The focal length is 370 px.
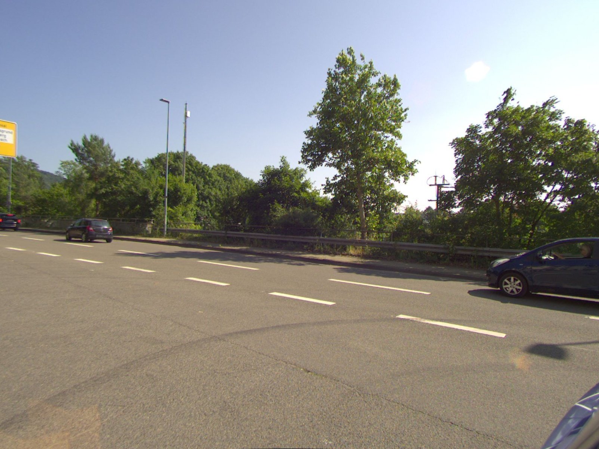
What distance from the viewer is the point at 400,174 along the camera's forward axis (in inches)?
791

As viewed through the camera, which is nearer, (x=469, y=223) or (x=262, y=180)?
(x=469, y=223)

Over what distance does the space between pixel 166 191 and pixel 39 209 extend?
24.2 m

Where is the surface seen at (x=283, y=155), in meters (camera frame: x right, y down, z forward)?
(-1.08, -4.33, 24.17)

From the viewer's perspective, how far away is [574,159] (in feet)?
42.0

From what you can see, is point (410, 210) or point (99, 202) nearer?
point (410, 210)

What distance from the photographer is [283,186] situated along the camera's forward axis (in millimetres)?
22905

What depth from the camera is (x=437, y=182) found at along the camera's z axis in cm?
4175

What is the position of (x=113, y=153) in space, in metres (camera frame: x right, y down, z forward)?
(-18.92, -6.94, 37.25)

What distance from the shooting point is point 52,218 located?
40233 mm

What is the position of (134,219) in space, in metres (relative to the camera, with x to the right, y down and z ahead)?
(-14.05, -0.39, 31.15)

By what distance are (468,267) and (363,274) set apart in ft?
15.3

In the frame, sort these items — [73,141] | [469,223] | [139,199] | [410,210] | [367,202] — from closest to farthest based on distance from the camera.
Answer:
1. [469,223]
2. [410,210]
3. [367,202]
4. [139,199]
5. [73,141]

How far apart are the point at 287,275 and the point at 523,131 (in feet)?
33.9

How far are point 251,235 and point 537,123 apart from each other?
15512mm

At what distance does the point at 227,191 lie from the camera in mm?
25758

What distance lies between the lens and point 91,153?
1408 inches

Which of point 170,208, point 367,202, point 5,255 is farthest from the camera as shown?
point 170,208

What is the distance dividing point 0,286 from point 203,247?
1451 centimetres

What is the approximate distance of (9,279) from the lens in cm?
814

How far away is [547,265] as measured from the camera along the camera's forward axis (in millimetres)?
8788

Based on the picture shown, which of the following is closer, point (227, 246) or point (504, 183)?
point (504, 183)

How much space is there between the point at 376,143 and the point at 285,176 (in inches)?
270
